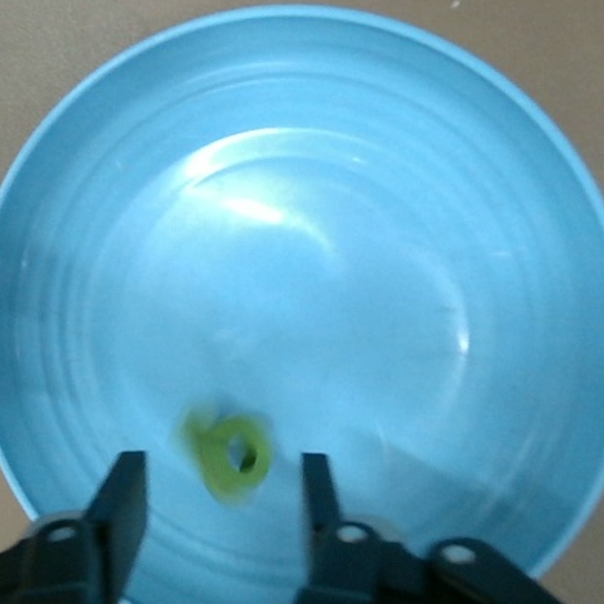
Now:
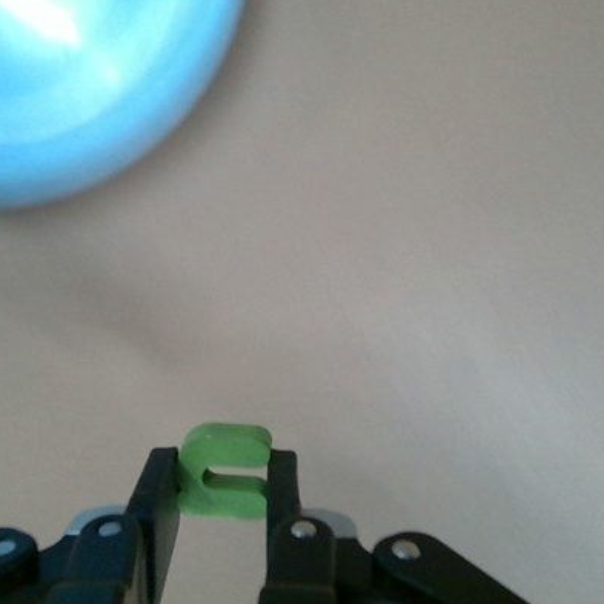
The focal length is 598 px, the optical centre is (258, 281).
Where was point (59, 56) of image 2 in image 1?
[382, 454]
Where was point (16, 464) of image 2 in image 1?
out of view
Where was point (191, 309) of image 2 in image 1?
out of view
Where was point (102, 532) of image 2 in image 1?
on the gripper
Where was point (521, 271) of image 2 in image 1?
out of view
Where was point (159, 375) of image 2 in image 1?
out of view
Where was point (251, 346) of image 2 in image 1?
out of view
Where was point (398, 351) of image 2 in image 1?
out of view
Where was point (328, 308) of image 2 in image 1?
out of view
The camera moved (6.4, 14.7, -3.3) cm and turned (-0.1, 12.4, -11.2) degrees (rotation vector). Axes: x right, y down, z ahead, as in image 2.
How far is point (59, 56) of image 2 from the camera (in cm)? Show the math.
Match in image 1: (382, 454)
Lens distortion: small
With the camera's turn undone = (382, 454) rotated by (0.1, -12.4, 11.2) degrees = (217, 458)
Shift in y = 458 − 56 = 402 px
Pixels from centre = 458 − 281 = 177 px
Depth = (focal length × move down − pixels from centre × move ahead) ÷ shift = (598 × 14.7 − 177 × (-3.3)) ÷ 402 = (8790.6 − (-584.1)) ÷ 402 = 9374.7 ÷ 402 = 23.3 cm
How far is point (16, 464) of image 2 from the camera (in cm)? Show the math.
Match in image 1: out of view, so can't triangulate
Depth ≈ 25.2 cm
